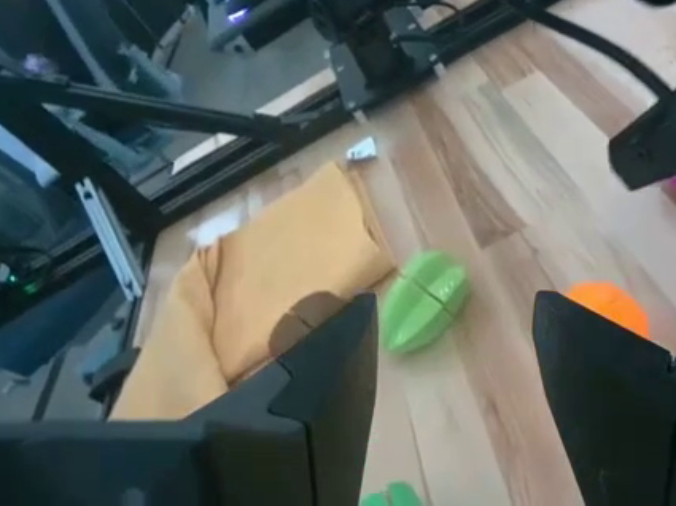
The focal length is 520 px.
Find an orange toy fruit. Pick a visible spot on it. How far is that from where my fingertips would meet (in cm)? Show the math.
Where the fingertips would meet: at (458, 311), depth ≈ 10.9 cm
Orange toy fruit: at (602, 293), depth ≈ 28.2 cm
Ahead = object depth − fingertip depth = 28.2 − 10.9 = 17.3 cm
Right of the fingertips ≈ 9.5 cm
Down from the fingertips ≈ 2.0 cm
Distance = √(ahead² + right² + down²) = √(17.3² + 9.5² + 2.0²) = 19.8 cm
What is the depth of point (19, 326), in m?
1.482
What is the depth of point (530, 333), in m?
0.334
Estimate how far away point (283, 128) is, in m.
0.625
